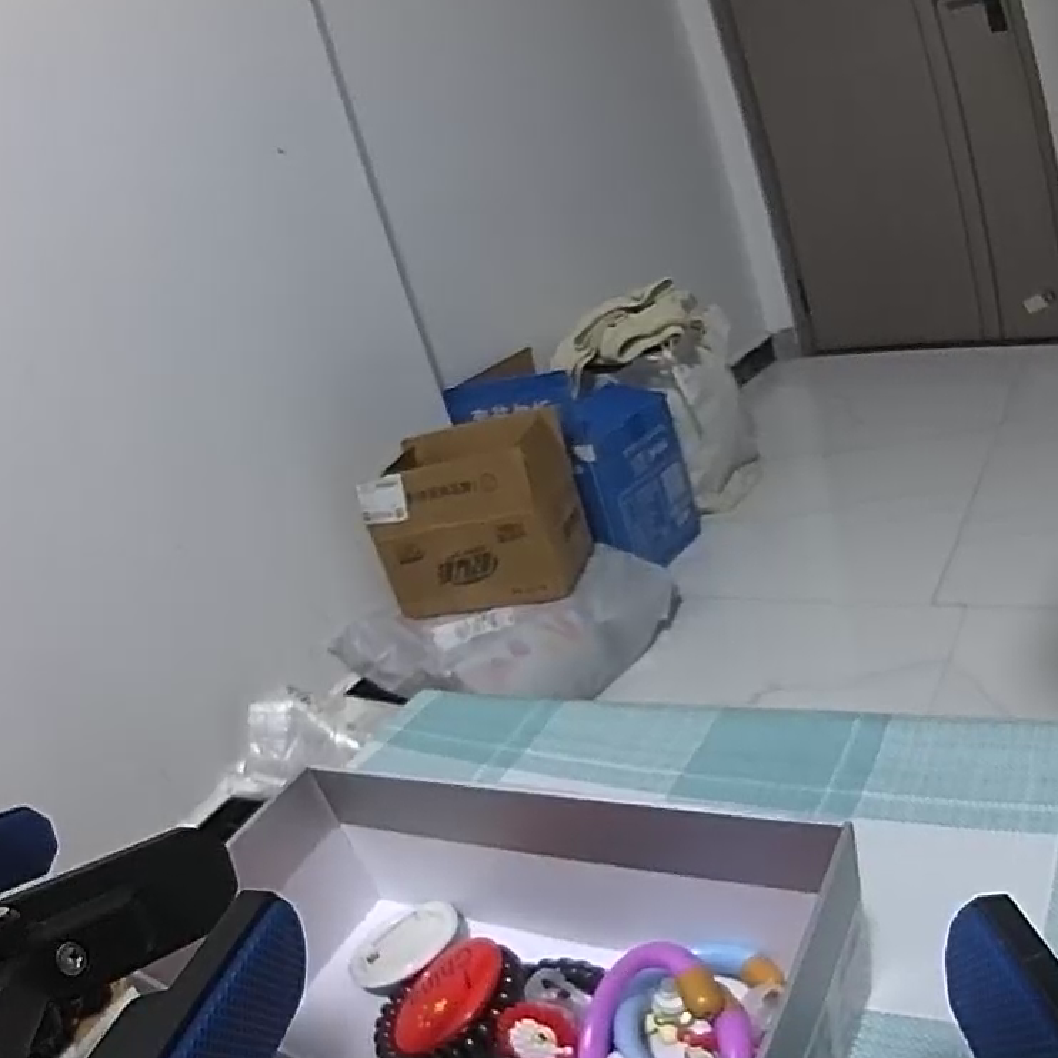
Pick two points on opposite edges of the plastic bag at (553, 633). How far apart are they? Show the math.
Real span ≈ 42.8 cm
Endpoints: (380, 684), (674, 599)
Apparent span = √((674 − 380)² + (684 − 599)²) = 306 px
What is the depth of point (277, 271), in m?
1.058
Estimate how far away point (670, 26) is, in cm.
189.4
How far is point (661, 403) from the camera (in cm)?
139.3
